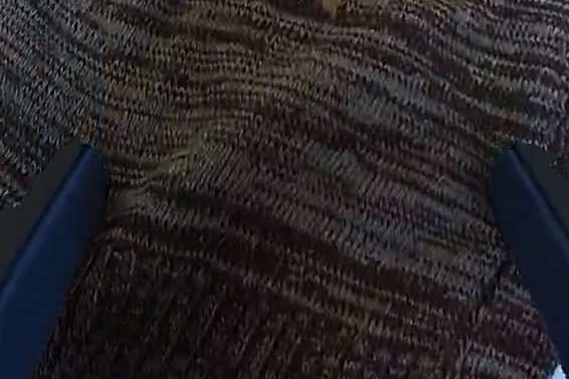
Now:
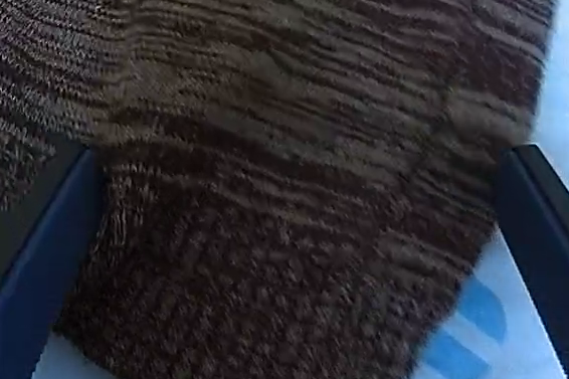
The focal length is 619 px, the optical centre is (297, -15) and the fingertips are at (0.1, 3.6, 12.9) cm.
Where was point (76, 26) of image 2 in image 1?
[135, 107]
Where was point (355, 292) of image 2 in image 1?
out of view
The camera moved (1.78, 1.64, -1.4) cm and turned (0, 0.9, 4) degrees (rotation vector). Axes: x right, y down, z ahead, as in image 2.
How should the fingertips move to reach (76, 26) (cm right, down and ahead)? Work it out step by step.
Same point in image 1: (135, 107)
Lens distortion: small
Without the rotation = (135, 107) rotated by (0, -0.9, -4) degrees = (134, 119)
Shift in y = 119 - 26 = 93 px
Pixels from centre = 119 - (-15) = 134 px
Depth = (focal length * move down - pixels from centre * move ahead) / shift = (619 * 1.64 - 134 * (-1.4)) / 93 = (1015.16 - (-187.6)) / 93 = 1202.76 / 93 = 12.9 cm
Right of the camera ≈ -4.8 cm
Down from the camera ≈ 0.9 cm
From the fingertips = (right, down, depth) - fingertips = (-4.8, 0.9, 12.9) - (0.1, 3.6, 12.9) = (-4.9, -2.7, 0.0) cm
Would the fingertips close on that exact spot? no
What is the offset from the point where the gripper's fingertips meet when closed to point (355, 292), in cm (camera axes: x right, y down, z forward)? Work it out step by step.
Same point in image 1: out of view, so can't triangulate
Depth ≈ 10.6 cm
Right of the camera ≈ 1.1 cm
Down from the camera ≈ 5.8 cm
From the fingertips = (right, down, depth) - fingertips = (1.1, 5.8, 10.6) - (0.1, 3.6, 12.9) = (1.0, 2.2, -2.3) cm
Would the fingertips close on that exact spot? maybe
